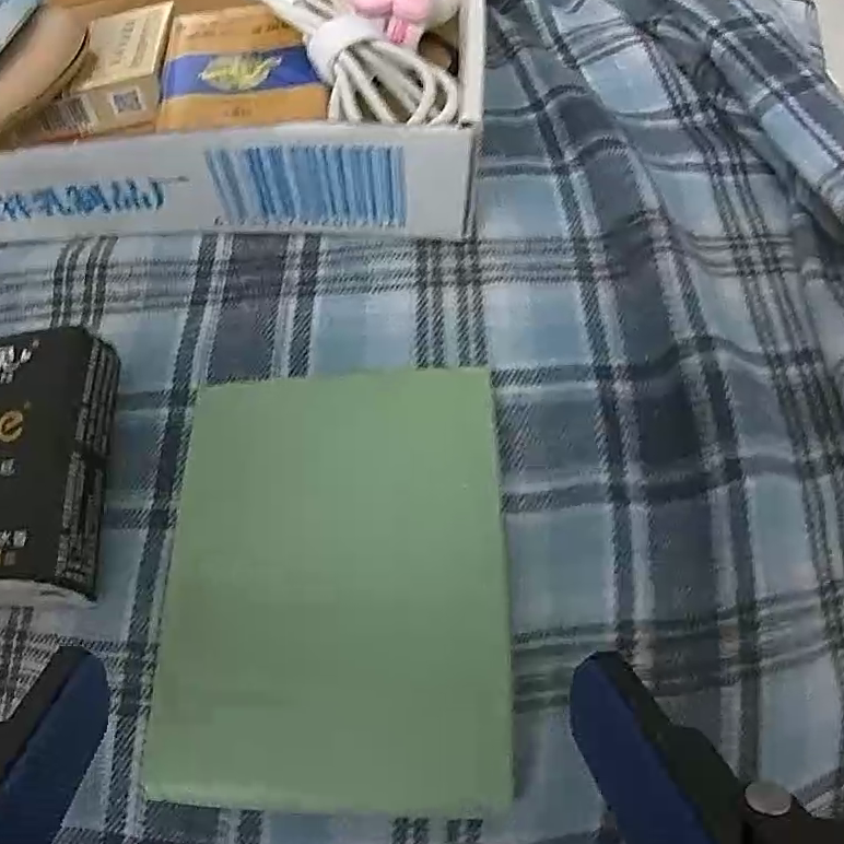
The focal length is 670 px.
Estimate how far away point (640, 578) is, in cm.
12.9
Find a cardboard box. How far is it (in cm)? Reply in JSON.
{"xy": [162, 195], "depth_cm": 16.5}
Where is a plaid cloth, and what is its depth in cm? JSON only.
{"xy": [719, 402], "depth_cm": 13.2}
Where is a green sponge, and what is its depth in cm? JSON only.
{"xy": [337, 588], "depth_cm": 13.3}
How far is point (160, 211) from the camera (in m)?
0.172
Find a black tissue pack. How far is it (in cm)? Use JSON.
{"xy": [9, 473], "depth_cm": 13.5}
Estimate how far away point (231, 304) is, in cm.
17.2
